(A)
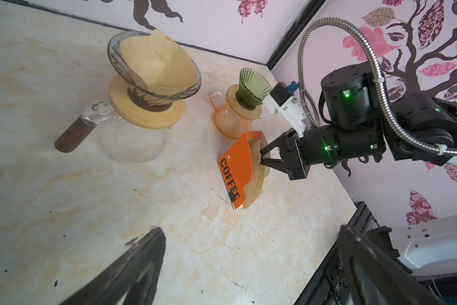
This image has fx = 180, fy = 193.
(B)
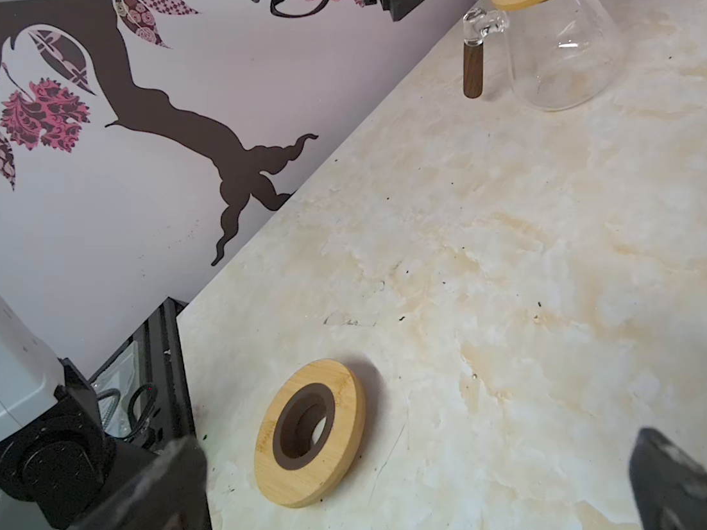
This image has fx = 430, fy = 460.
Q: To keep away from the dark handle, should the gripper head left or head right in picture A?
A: right
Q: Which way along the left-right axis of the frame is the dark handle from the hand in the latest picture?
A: right
